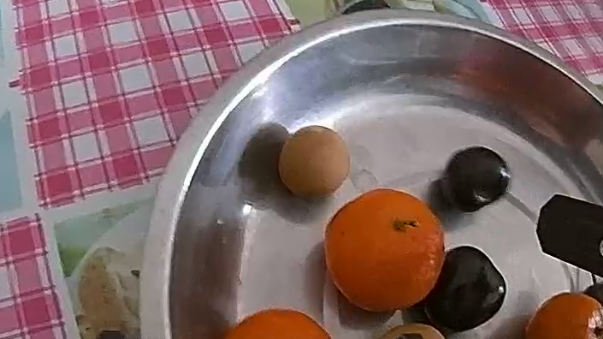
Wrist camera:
Input: Would the orange fruit at pixel x=386, y=242 go between two walls 8.8 cm apart? True or false?
Output: True.
